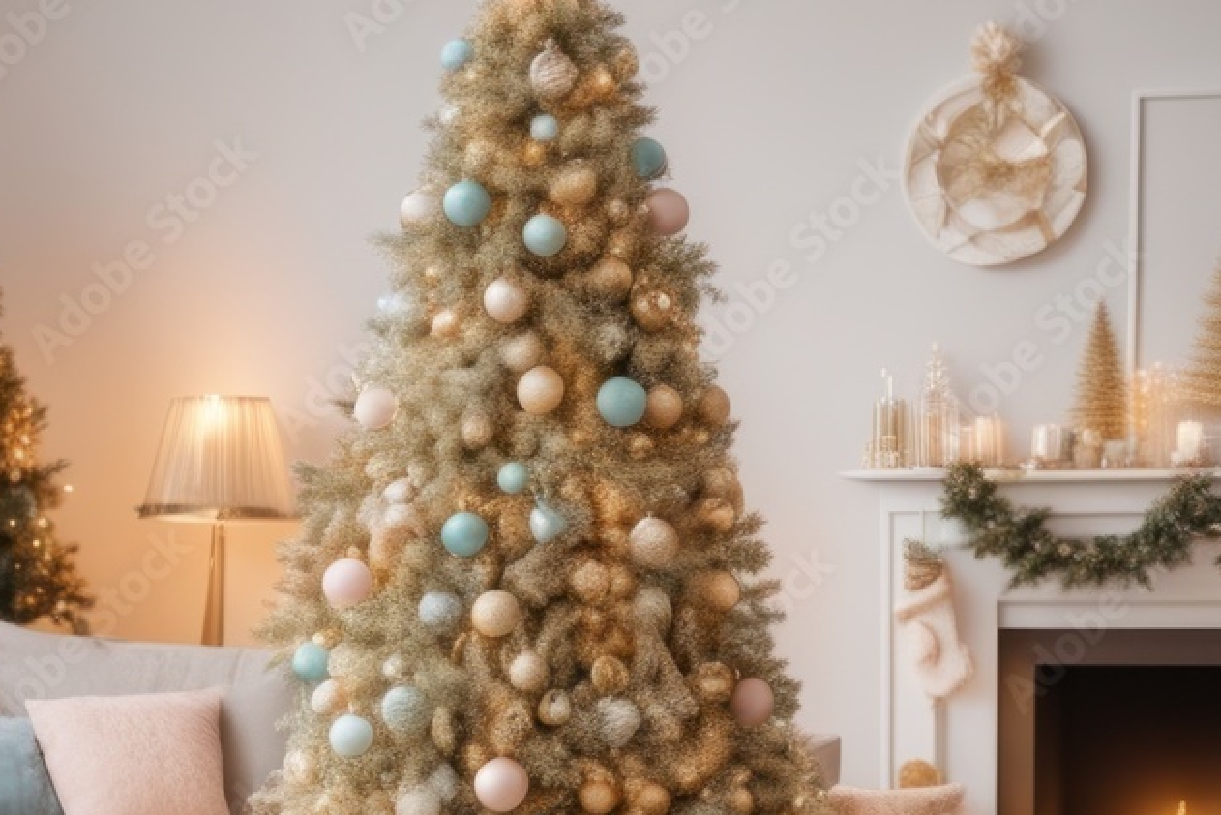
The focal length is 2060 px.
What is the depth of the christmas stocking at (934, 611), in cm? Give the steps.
Opposite edges: (907, 540), (947, 695)
Real span ≈ 40.9 cm
Span in the image = √((947 − 907)² + (695 − 540)²) = 160 px
Depth = focal length × real span ÷ span in the image = 2060 × 40.9 ÷ 160 = 526.6 cm
